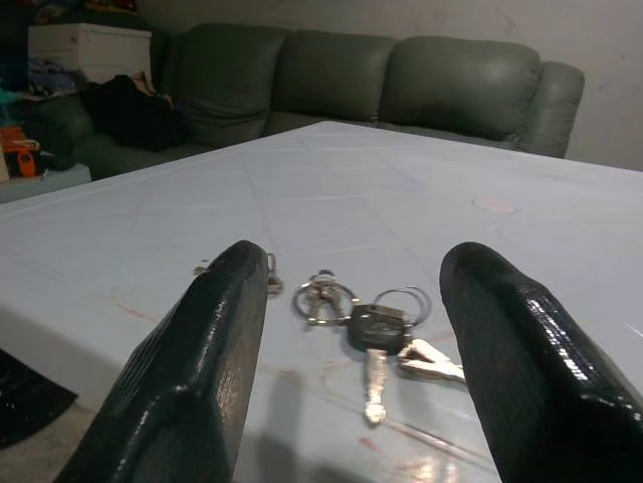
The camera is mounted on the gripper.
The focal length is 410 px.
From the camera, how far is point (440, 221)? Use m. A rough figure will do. about 0.41 m
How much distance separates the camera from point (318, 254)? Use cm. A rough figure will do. about 32 cm
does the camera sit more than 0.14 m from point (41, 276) yes
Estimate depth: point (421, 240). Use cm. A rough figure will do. about 36 cm
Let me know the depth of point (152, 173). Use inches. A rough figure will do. about 18 in
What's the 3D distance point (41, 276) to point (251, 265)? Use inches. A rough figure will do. about 9 in
